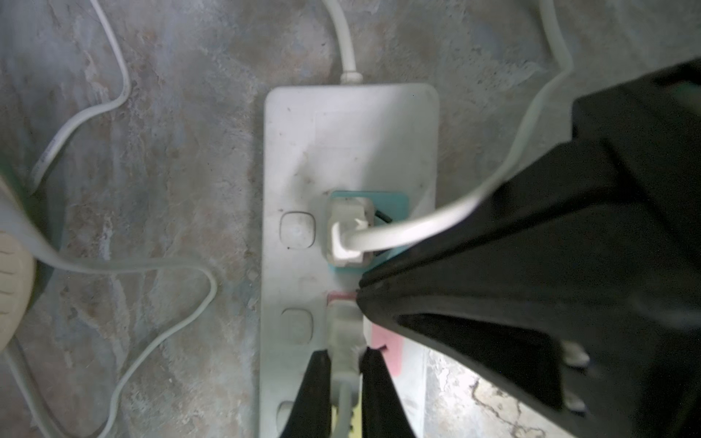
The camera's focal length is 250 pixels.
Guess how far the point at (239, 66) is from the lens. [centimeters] The depth is 14.0 centimetres.
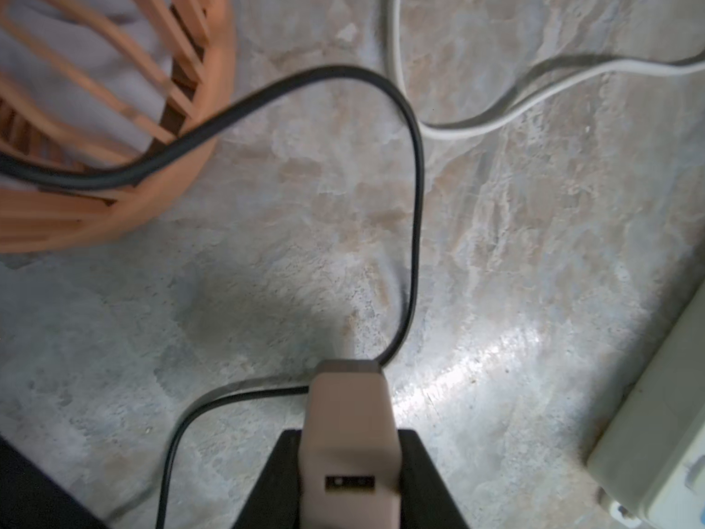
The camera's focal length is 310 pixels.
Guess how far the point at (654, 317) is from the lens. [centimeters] The depth is 15.8 centimetres.
